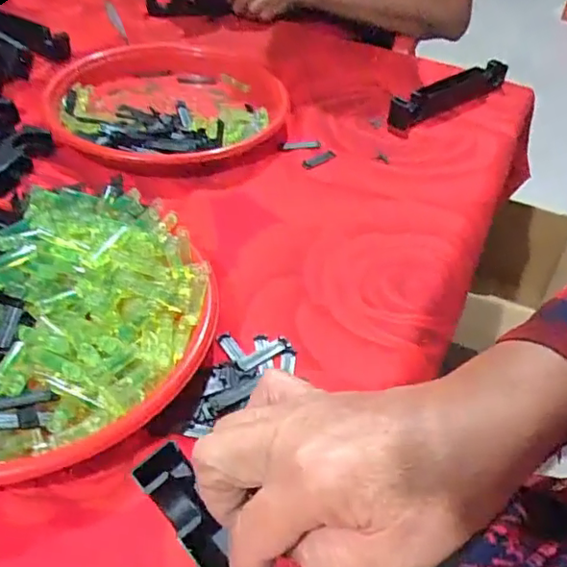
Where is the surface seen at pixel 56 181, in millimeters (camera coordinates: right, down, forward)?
(-211, -95, 543)

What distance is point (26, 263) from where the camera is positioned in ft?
1.325

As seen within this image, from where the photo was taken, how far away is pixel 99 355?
36.7 cm

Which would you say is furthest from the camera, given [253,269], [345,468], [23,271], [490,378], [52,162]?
[52,162]

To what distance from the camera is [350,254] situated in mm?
500

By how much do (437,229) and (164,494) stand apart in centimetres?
35.1

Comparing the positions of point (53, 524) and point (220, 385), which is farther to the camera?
point (220, 385)

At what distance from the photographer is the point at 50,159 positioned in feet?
1.793

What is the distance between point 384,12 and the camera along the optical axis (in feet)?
2.950

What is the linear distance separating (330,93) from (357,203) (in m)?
0.237

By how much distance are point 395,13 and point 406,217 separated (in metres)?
0.522

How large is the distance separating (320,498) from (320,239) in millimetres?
322

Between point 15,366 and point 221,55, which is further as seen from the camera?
point 221,55

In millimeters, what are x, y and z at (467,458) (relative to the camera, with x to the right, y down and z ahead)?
(67, 64, 213)

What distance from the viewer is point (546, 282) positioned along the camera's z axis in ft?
4.347

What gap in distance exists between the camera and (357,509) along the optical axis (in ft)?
0.675

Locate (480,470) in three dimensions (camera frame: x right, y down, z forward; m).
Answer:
(0.072, 0.068, 0.214)

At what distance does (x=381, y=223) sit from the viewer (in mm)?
533

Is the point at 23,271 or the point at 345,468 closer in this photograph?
the point at 345,468

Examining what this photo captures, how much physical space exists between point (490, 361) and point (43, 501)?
9.97 inches

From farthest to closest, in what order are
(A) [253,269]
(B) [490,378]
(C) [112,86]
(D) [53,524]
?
(C) [112,86] > (A) [253,269] > (D) [53,524] > (B) [490,378]

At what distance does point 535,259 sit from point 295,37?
808 mm

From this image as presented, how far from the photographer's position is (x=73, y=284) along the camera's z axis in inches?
15.72
